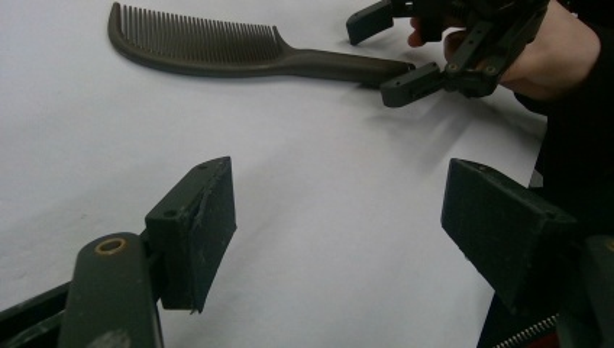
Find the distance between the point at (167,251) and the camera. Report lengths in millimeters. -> It's 67 mm away.
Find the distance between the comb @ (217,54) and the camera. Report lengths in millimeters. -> It's 203 mm away.
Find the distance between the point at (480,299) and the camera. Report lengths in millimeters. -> It's 199 mm away.
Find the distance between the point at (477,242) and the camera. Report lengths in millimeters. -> It's 87 mm away.
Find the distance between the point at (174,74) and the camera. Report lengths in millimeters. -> It's 184 mm away.
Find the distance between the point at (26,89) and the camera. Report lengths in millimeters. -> It's 146 mm away.
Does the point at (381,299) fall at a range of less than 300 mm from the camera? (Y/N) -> Y
